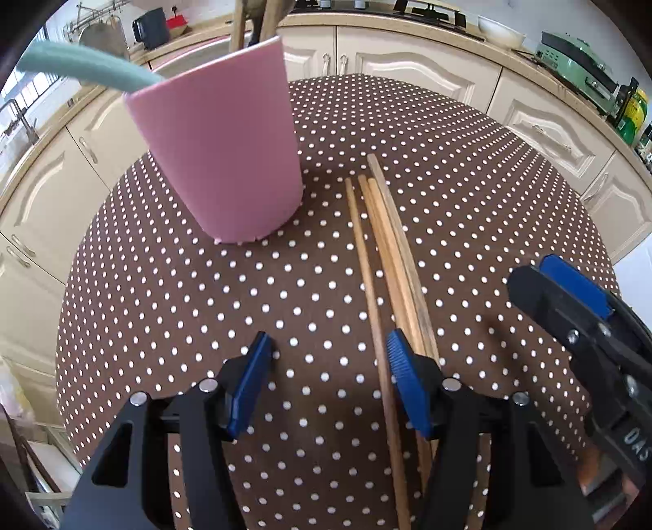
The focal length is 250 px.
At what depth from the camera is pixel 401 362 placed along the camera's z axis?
0.098m

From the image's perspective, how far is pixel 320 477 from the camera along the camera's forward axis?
0.090 meters

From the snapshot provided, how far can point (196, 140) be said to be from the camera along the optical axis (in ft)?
0.253

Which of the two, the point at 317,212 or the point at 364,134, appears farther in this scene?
the point at 364,134

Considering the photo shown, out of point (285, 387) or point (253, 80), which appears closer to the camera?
point (253, 80)

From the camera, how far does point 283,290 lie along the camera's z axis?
13.3 cm

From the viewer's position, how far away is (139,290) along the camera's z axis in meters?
0.132

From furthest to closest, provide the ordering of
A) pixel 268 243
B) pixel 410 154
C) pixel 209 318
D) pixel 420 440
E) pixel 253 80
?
pixel 410 154
pixel 268 243
pixel 209 318
pixel 420 440
pixel 253 80

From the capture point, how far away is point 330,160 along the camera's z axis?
0.177 m

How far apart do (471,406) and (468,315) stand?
7.4cm

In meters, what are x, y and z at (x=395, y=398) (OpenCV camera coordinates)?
(0.032, 0.060, 0.107)

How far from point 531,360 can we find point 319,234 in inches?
6.13

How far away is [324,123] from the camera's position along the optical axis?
0.665 feet

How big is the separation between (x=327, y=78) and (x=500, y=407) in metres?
0.368

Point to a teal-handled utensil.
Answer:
[82,71]

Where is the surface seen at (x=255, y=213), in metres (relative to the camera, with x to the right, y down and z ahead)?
(-0.039, -0.032, 0.129)

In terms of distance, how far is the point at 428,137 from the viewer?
0.195 metres

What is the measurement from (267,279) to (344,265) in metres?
0.043
